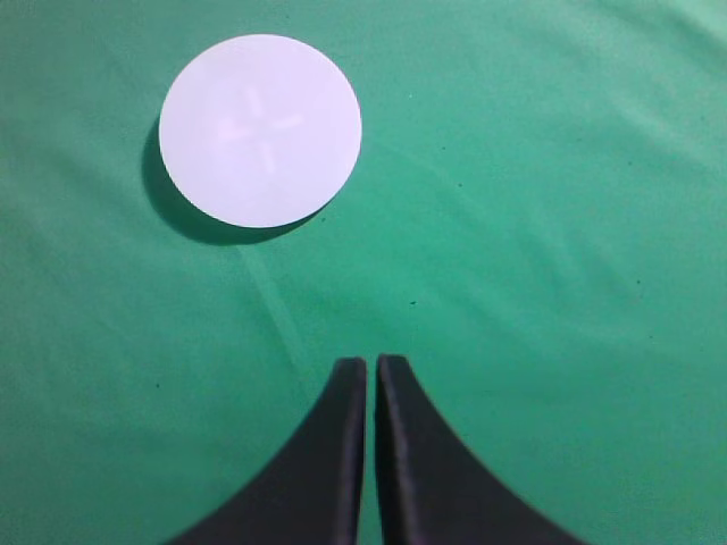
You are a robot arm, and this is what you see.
Query: What depth does the camera see the white round plate at [260, 130] at?
a. 0.213 metres
b. 0.331 metres
c. 0.137 metres
d. 0.514 metres
Result: b
Query: Is point [544, 202] out past 0.6 metres from the camera?
a. Yes
b. No
Result: b
Query: how far away is point [573, 18] from the camera in this shot
a. 0.172 metres
b. 0.320 metres
c. 0.594 metres
Result: b
Query: Say the depth of point [357, 355].
a. 0.064 metres
b. 0.141 metres
c. 0.678 metres
d. 0.309 metres
Result: d
Query: what's the real distance point [518, 425] to the white round plate at [260, 130]
a. 0.050 metres
b. 0.218 metres
c. 0.104 metres
d. 0.458 metres
Result: b
Query: Measure the straight-line distance from point [268, 367] to point [544, 202].
a. 0.108 metres
b. 0.178 metres
Result: b
Query: What's the depth to point [518, 425]?
a. 0.872 metres
b. 0.290 metres
c. 0.167 metres
d. 0.503 metres
Result: b
Query: Compute the depth of point [97, 428] in camera coordinates.
a. 0.324 metres
b. 1.085 metres
c. 1.985 metres
d. 0.593 metres
Result: a
